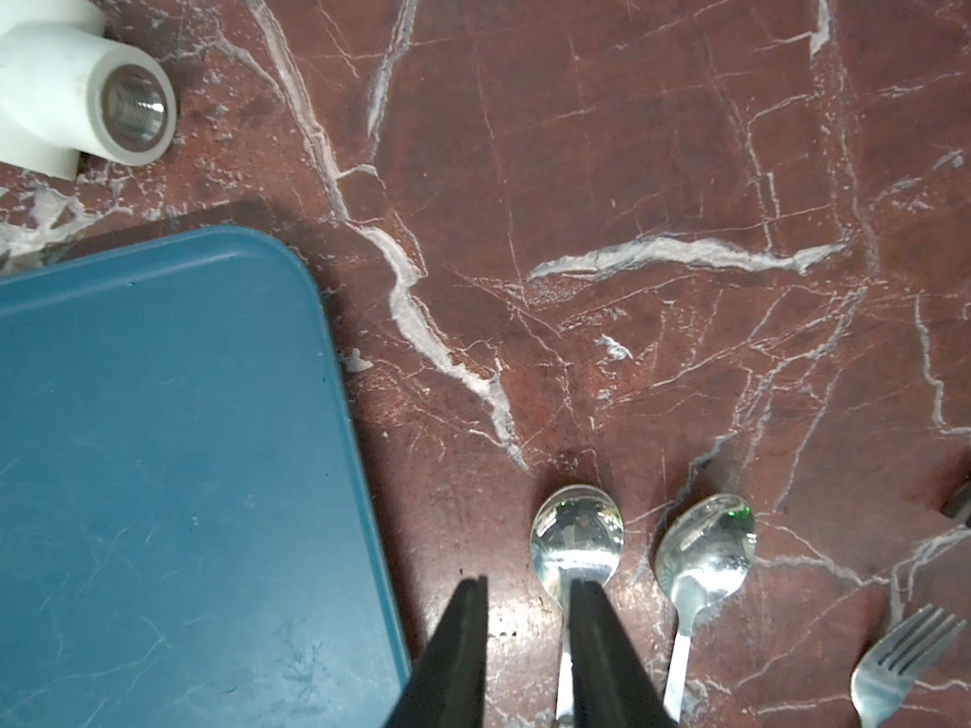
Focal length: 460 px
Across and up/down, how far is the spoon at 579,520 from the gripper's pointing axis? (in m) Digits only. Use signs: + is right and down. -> [0.018, 0.040]
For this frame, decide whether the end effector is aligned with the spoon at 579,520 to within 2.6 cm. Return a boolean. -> False
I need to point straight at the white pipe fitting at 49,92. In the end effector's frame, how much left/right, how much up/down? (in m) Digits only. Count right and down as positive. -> [-0.157, -0.089]
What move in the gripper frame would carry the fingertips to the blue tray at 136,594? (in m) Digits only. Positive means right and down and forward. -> [-0.155, 0.076, 0.057]
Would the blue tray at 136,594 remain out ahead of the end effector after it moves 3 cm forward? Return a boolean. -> True
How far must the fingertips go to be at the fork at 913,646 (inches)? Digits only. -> 7.7
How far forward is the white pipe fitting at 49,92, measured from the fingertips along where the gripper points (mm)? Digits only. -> 105
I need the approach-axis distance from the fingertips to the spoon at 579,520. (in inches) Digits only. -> 2.3
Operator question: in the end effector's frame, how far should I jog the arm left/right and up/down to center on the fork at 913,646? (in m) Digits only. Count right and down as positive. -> [0.158, 0.101]
